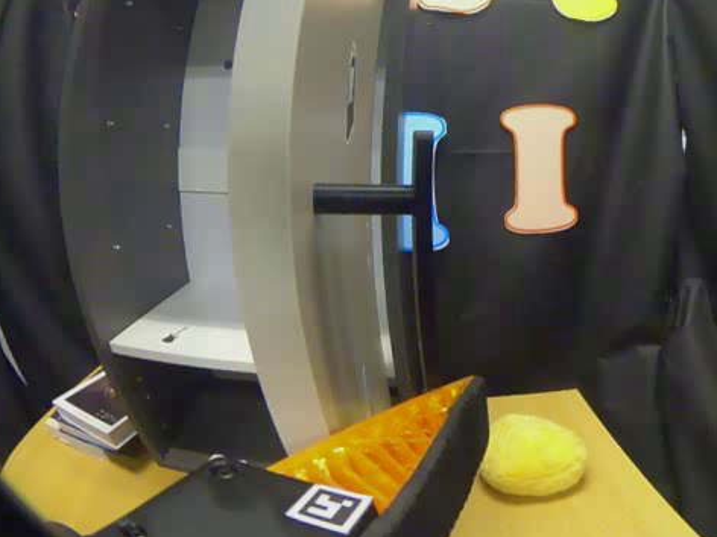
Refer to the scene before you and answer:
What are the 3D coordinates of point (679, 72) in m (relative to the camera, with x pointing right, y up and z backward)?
(0.632, 0.459, -0.744)

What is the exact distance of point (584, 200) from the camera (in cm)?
89.8

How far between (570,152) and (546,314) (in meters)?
0.40

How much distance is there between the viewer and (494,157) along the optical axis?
897 millimetres

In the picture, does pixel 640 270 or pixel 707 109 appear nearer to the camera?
pixel 707 109

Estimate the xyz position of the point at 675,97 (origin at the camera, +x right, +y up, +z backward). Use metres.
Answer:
(0.631, 0.399, -0.770)

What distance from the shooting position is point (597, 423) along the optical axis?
75.5cm

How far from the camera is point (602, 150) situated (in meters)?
0.87

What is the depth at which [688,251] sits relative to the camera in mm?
814

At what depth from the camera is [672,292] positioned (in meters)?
0.86

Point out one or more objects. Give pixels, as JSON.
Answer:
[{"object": "door", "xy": [300, 122]}]

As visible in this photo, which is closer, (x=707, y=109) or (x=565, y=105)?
(x=707, y=109)

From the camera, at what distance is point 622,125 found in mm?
846

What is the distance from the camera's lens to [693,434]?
2.563 feet

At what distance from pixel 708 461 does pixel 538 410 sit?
0.39m

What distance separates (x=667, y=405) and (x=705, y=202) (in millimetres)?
515

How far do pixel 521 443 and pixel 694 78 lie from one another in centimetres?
84.0

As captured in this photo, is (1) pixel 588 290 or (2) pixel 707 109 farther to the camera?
(1) pixel 588 290
